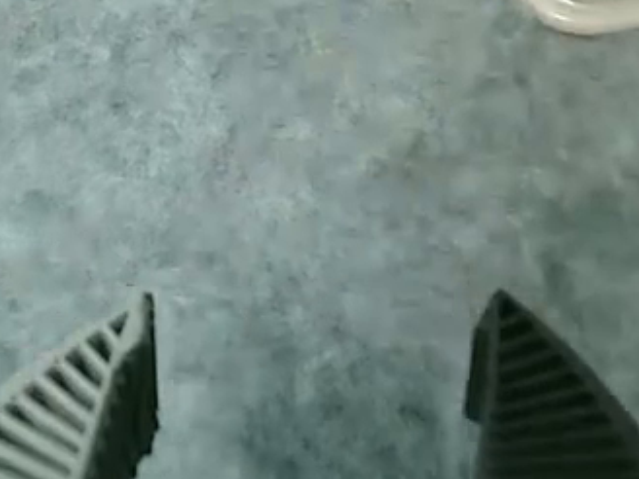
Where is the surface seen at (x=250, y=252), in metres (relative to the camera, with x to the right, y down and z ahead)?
(-0.013, 0.002, 0.169)

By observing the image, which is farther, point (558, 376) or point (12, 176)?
point (12, 176)

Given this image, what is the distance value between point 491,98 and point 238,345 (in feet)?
0.231

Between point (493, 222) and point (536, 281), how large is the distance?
13mm

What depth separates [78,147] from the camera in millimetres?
178

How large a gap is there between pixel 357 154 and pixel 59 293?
0.064m

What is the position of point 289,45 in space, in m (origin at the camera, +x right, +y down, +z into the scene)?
(-0.006, -0.041, 0.185)

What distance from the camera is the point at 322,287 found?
0.166m

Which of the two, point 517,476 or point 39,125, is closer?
point 517,476

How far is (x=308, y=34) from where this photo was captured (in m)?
0.185

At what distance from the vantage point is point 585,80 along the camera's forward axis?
17.9cm

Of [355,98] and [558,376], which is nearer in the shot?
[558,376]

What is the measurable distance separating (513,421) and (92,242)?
9.7cm

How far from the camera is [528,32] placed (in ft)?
0.601

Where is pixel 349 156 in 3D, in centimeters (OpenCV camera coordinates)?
(0.6, -1.6, 17.5)

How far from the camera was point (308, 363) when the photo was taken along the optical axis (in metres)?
0.161

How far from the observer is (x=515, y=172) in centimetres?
17.2

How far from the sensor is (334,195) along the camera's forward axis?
17.2 cm

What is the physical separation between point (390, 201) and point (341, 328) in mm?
27

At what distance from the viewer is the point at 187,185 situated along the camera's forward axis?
0.174 metres

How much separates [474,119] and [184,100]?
0.059 metres
